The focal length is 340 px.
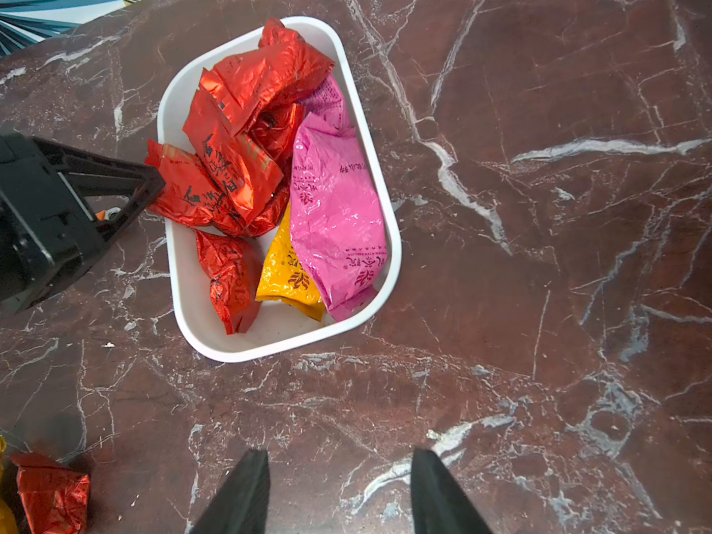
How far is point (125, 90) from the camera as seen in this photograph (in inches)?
15.46

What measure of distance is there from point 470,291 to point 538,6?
0.249 metres

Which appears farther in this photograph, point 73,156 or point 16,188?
point 73,156

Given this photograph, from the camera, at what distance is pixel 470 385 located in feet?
0.822

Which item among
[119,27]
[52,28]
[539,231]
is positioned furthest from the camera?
[52,28]

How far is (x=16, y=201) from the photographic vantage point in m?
0.153

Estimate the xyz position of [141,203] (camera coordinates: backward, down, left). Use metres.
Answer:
(-0.222, -0.039, 0.144)

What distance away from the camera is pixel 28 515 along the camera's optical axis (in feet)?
0.801

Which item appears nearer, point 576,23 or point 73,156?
point 73,156

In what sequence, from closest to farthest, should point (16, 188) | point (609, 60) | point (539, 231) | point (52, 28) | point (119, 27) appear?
point (16, 188), point (539, 231), point (609, 60), point (119, 27), point (52, 28)

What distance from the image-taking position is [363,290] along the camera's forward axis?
0.818 feet

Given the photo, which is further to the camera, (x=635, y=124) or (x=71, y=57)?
(x=71, y=57)

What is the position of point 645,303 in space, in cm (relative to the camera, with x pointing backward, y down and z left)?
(-24.4, 2.4, -19.6)

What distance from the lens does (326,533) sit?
24.3cm

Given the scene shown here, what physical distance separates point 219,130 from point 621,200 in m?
0.303

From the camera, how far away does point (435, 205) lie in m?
0.288

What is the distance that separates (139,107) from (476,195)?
37.9cm

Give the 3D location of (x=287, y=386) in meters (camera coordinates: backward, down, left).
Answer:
(-0.273, 0.090, 0.056)

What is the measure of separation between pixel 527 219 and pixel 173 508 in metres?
0.352

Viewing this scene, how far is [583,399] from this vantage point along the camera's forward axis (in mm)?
236

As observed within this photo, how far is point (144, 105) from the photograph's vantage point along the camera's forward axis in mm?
381

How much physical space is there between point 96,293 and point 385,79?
34.5cm

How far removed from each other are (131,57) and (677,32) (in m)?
0.543
